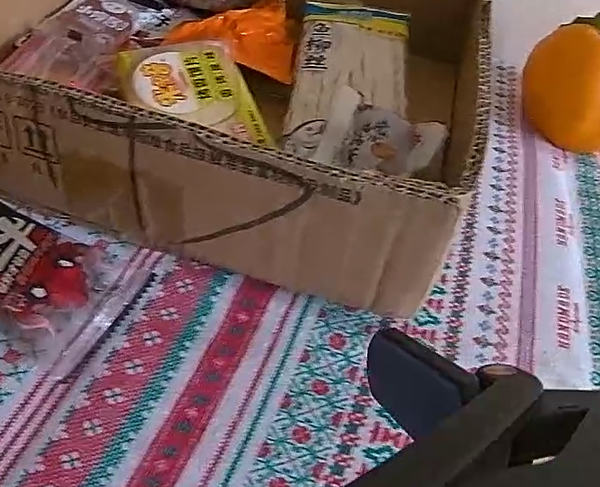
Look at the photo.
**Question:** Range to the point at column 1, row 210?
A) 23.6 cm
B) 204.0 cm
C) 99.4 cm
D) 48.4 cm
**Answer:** A) 23.6 cm

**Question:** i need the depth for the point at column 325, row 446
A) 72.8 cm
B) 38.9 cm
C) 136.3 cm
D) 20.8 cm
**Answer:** D) 20.8 cm

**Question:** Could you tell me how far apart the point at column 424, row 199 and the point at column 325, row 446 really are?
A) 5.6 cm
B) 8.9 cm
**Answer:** B) 8.9 cm

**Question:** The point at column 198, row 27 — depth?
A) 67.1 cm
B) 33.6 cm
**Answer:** B) 33.6 cm

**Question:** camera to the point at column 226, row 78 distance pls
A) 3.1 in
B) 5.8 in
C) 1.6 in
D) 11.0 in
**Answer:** D) 11.0 in

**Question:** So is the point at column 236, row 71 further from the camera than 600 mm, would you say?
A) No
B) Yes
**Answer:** A) No

